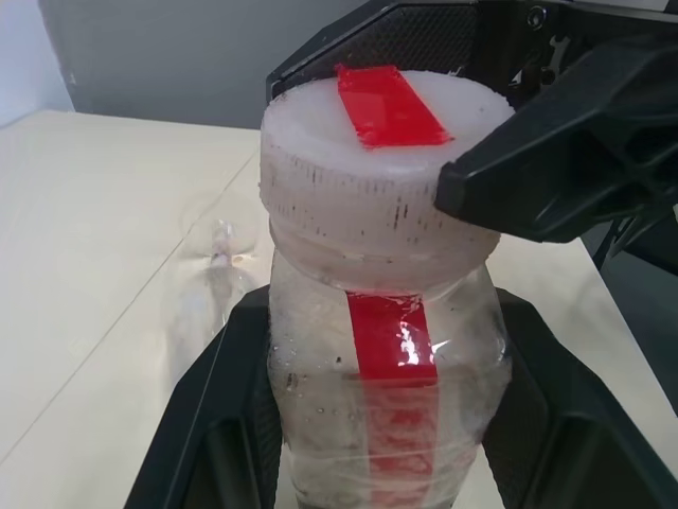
Going straight from the spot at pixel (499,97) to the bottle @ (387,402) covers 5.3 centimeters.
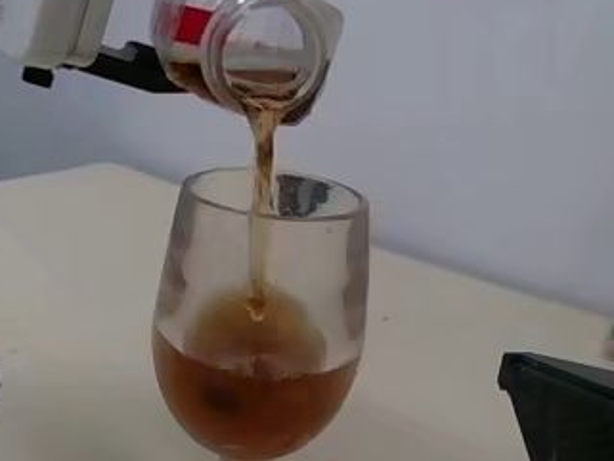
Going straight from the drink @ (255,387) to the spot at pixel (247,326) covers 1.9 centimeters.
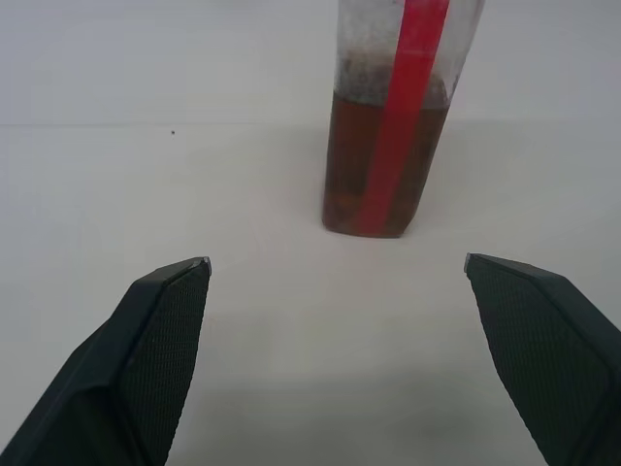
Going straight from the reddish-brown drink @ (374,160) to the spot at pixel (578,446) covers 10.8 centimeters.
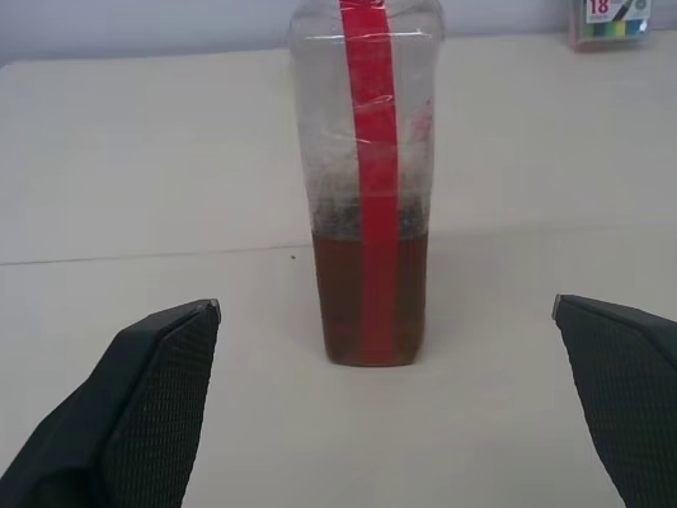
Going straight from the spot at pixel (649,483) to the spot at pixel (384,186) covers 10.8 centimeters.
